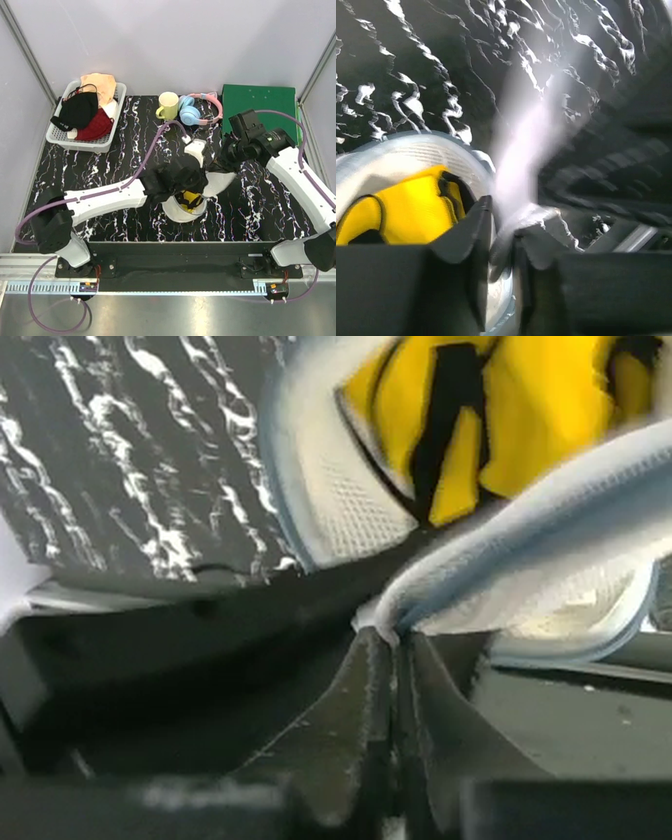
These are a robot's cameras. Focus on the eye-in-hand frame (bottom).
The side-to-side move that centers the gripper on the bra at (554, 363) is 5.9 cm right.
Along the tool axis, the bra at (554, 363) sits beyond the tool tip by 15.7 cm.
